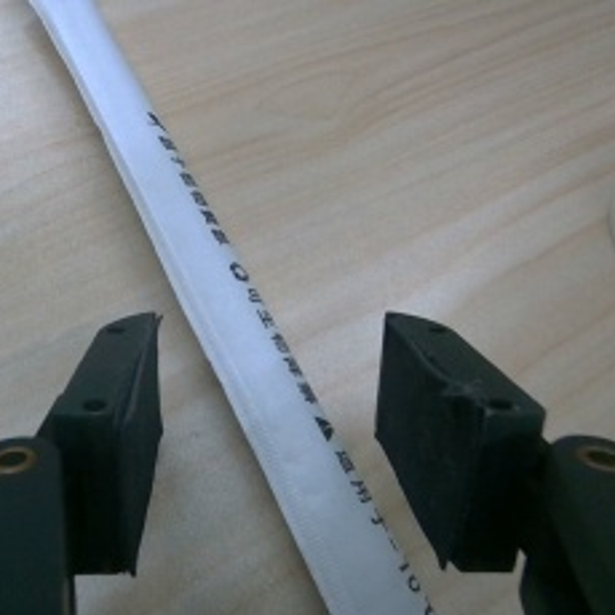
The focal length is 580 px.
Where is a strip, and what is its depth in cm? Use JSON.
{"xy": [367, 581], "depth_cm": 8.1}
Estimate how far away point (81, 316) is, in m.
0.125
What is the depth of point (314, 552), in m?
0.084
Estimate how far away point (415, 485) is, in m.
0.084
